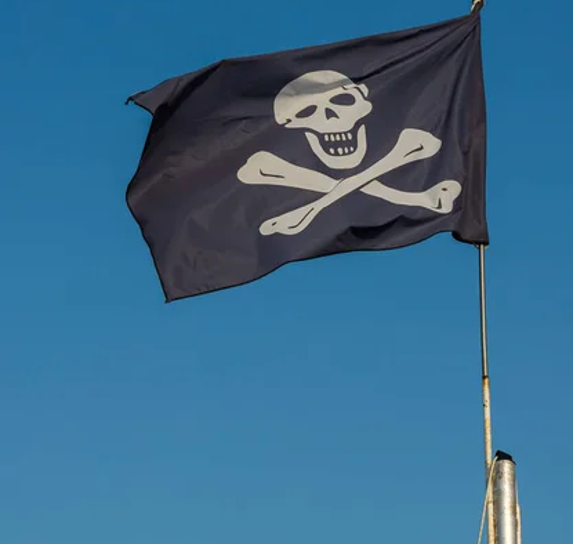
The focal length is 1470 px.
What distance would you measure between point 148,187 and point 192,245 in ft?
2.91

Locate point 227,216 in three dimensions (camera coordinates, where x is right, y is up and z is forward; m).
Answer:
(-0.62, 0.59, 15.43)

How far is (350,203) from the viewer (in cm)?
1510

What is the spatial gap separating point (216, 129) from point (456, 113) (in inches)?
102

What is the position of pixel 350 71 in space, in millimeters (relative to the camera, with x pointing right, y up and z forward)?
(694, 2196, 16163)

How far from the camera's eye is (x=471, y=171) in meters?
15.2

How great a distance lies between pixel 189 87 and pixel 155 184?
3.85 ft

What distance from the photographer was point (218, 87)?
52.8ft

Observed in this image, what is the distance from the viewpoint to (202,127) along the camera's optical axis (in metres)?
16.0

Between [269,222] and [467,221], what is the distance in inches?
80.5

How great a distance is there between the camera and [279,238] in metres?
15.1

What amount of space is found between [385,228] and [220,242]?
68.2 inches

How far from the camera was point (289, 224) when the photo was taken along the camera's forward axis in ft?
49.8

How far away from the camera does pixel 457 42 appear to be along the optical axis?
634 inches

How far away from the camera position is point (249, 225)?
1533cm

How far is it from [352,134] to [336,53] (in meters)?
1.10

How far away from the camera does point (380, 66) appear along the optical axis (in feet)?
52.7

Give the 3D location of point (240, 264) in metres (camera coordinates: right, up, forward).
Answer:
(-0.47, 0.08, 15.17)
